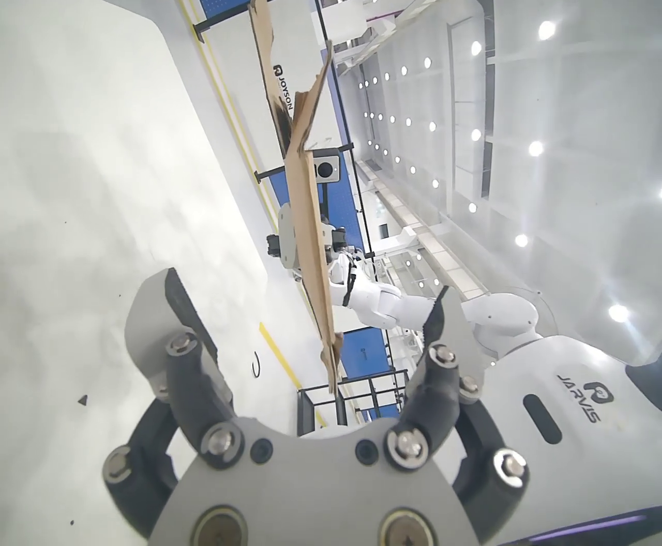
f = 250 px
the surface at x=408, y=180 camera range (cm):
645
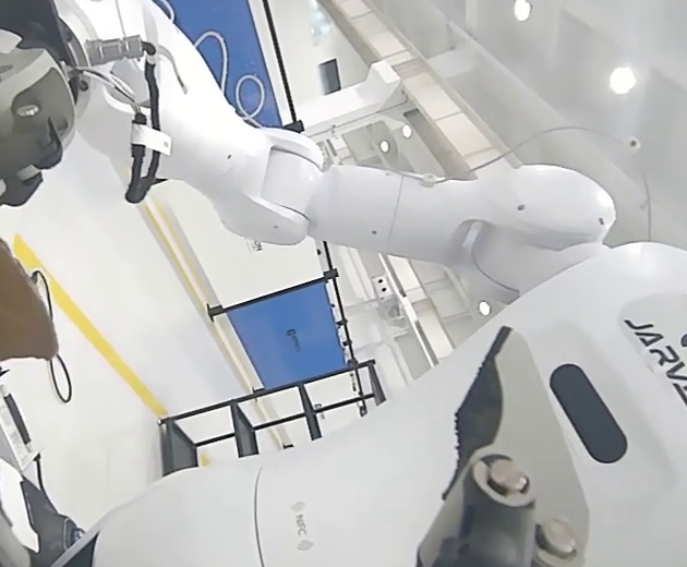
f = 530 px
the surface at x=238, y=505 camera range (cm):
45
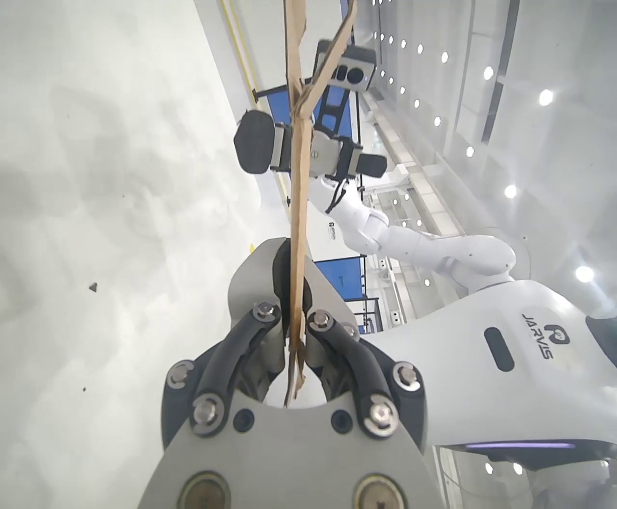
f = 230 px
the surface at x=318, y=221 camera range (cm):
398
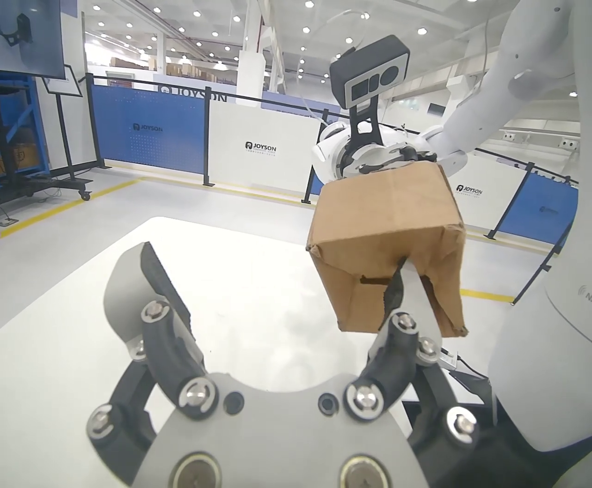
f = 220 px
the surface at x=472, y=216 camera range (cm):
321
